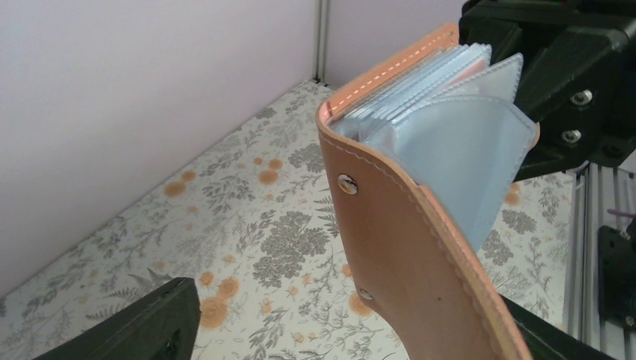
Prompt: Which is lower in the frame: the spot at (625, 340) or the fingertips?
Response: The spot at (625, 340).

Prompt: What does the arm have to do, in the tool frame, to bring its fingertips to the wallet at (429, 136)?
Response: 3.0 centimetres right, 4.3 centimetres up and 2.0 centimetres forward.

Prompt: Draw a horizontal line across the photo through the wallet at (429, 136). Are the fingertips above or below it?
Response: Below.

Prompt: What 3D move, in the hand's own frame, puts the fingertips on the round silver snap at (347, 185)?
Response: 0.6 centimetres right, 3.1 centimetres up and 1.0 centimetres forward.

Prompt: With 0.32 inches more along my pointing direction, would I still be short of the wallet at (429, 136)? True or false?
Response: True.

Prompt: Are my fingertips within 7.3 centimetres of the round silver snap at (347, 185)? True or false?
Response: True.

